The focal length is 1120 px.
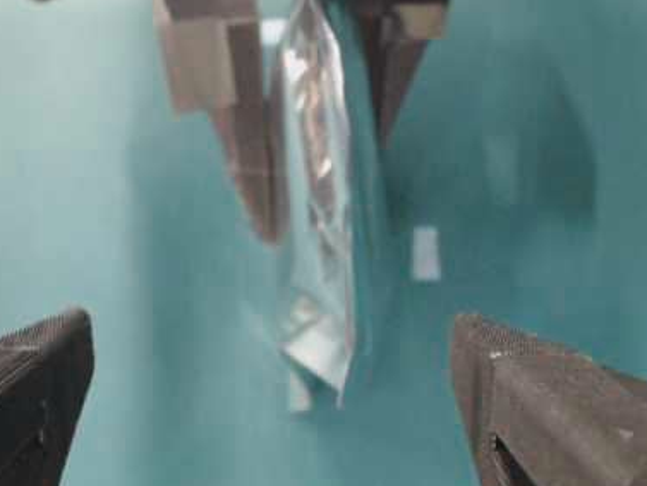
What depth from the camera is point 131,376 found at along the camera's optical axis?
1.225 feet

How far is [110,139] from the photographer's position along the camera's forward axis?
39.0cm

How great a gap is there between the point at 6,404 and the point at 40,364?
0.011 metres

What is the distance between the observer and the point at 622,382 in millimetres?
117

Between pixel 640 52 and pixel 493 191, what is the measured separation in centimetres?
7.8

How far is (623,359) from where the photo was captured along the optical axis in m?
0.392

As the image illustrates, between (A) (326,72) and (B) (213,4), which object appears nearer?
(A) (326,72)

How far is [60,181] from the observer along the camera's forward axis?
1.264 ft

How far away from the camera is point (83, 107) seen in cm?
39.2

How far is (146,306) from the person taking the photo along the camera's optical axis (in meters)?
0.379

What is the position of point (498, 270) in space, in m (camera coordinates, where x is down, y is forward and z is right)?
(0.010, 0.394, 0.061)

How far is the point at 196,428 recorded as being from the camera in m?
0.372

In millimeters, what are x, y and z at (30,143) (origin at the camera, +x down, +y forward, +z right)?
(-35, 387, -102)

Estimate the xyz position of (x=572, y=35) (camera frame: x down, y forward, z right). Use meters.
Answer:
(-0.076, 0.416, 0.091)

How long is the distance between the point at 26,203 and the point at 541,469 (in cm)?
29.9

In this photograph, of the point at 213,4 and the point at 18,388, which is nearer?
the point at 18,388

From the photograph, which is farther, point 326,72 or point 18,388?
point 326,72

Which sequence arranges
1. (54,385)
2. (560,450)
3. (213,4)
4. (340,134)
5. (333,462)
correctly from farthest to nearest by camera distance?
1. (333,462)
2. (213,4)
3. (340,134)
4. (54,385)
5. (560,450)

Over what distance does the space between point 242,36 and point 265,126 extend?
0.088 ft

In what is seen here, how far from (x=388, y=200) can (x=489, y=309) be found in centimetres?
5.2

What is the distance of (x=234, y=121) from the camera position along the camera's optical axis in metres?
0.316

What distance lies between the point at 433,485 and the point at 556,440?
0.905 ft

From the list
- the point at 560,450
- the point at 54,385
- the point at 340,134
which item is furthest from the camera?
the point at 340,134
